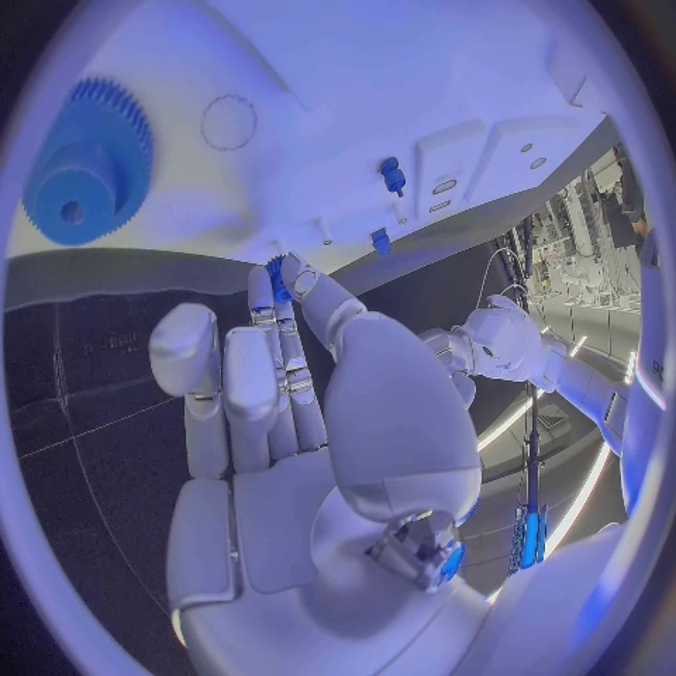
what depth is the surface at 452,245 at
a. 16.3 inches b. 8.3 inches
a. 16.3 inches

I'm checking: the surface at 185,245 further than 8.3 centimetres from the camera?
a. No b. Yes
b. Yes

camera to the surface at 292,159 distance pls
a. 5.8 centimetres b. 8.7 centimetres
b. 8.7 centimetres

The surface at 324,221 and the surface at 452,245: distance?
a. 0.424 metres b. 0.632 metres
a. 0.424 metres

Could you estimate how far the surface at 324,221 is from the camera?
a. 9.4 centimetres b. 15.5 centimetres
b. 15.5 centimetres

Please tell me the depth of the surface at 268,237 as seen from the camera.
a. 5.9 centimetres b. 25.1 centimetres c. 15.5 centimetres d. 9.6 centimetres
c. 15.5 centimetres

